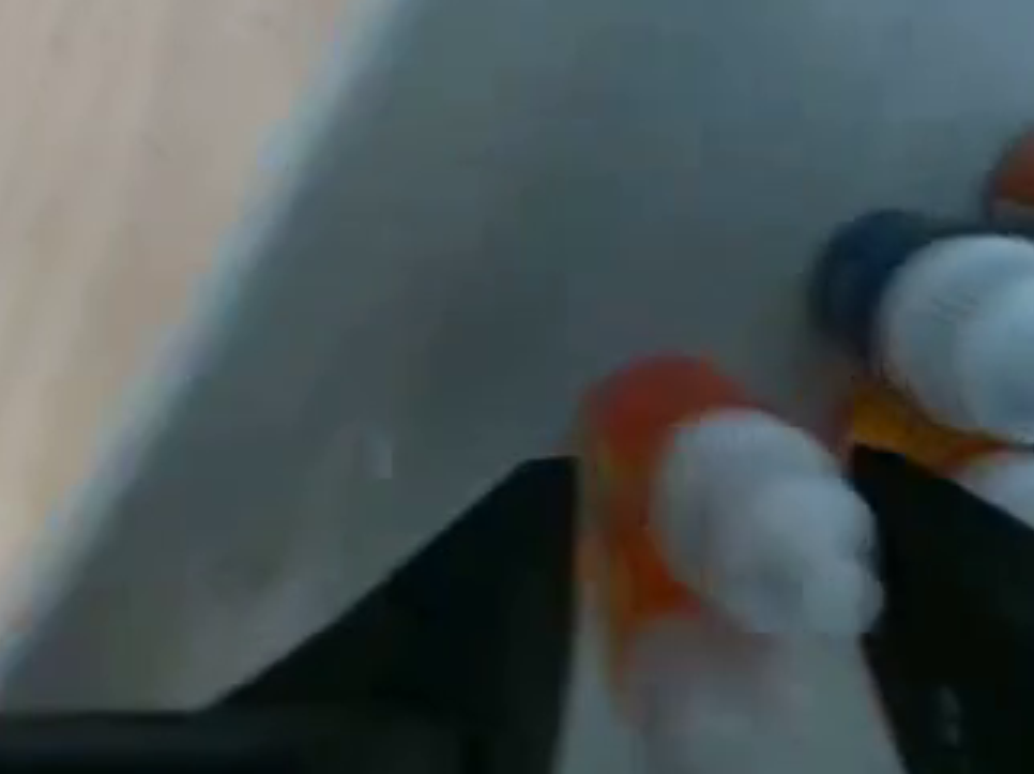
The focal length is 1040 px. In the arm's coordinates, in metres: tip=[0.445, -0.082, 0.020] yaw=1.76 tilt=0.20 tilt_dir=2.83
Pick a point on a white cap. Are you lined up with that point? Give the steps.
White cap: at (1006, 338)
Going straight down, the gripper lands at: (702, 477)
Gap right in the picture ≈ 0.024 m
Gap up in the picture ≈ 0.018 m
Picture right, in the arm's axes = (cos(yaw), sin(yaw)) = (cos(1.76), sin(1.76)) = (-0.188, 0.982)
Picture up, in the arm's axes = (-sin(yaw), cos(yaw)) = (-0.982, -0.188)
Move = gap right × picture right + gap up × picture up = 0.024 × (-0.188, 0.982) + 0.018 × (-0.982, -0.188) = (-0.022, 0.020) m
New position = tip + move = (0.445, -0.082) + (-0.022, 0.020) = (0.423, -0.062) m
Length of the move = √((-0.022)² + 0.020²) = 0.030 m
Lined up (within 0.02 m)? 0.030 ≥ 0.02, so no
